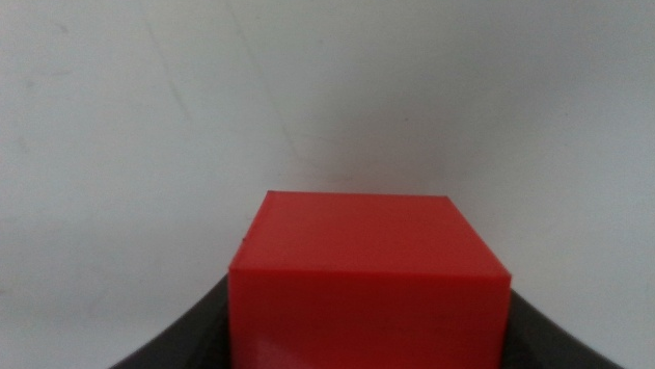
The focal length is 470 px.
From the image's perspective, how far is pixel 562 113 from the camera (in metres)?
0.15

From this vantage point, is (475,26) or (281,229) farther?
(475,26)

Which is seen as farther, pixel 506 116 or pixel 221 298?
pixel 506 116

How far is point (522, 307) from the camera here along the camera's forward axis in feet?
0.32

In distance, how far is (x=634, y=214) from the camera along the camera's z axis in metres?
0.15

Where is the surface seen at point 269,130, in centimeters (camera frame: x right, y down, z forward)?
(-1.8, -1.7, 14.7)

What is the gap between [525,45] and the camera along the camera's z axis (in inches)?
5.61

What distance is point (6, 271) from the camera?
15.8 centimetres

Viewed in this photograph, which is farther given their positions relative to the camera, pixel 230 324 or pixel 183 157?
pixel 183 157

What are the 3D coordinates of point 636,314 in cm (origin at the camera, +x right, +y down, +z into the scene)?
(10.8, 4.5, 16.4)

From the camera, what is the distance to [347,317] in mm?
91

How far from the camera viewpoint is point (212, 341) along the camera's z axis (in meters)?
0.08

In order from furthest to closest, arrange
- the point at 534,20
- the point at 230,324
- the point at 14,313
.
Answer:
the point at 14,313
the point at 534,20
the point at 230,324

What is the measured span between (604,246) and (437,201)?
0.06 m

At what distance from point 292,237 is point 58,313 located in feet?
0.35

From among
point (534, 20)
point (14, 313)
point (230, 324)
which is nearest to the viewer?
point (230, 324)

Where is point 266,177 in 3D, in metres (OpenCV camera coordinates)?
(-0.020, -0.002, 0.151)

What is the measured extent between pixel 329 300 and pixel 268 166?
0.07 m

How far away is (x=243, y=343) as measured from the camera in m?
0.09

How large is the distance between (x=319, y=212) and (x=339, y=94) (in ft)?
0.14

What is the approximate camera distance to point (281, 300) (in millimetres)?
90

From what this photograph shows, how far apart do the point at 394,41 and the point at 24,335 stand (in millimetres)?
159

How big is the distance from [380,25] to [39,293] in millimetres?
142
